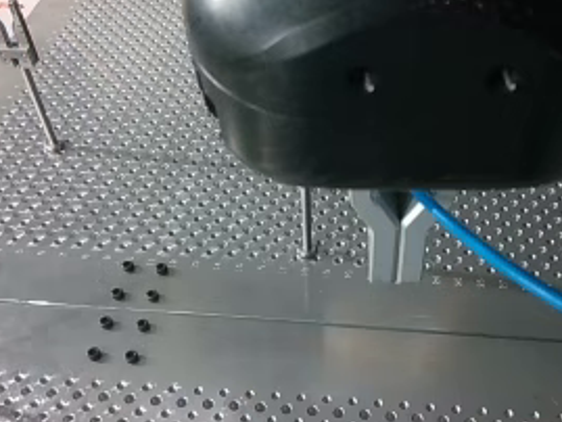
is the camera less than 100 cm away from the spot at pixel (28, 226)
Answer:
yes
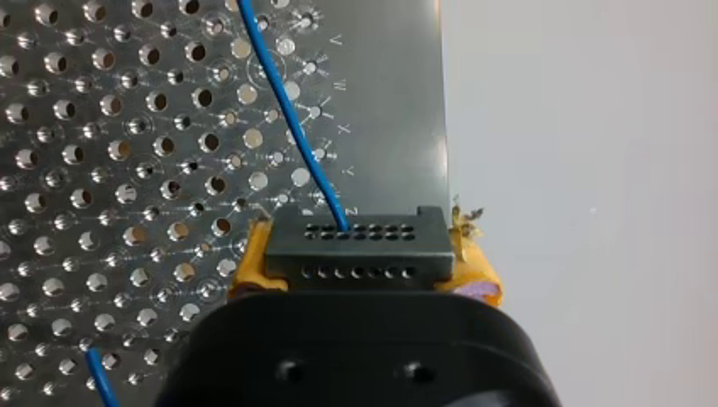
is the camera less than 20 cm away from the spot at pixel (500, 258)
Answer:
no
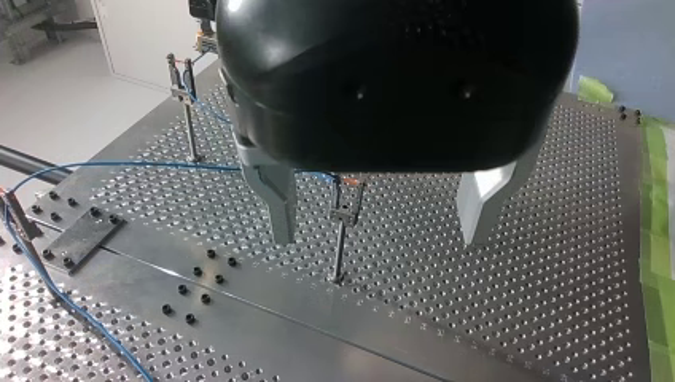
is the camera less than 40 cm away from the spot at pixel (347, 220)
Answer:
no
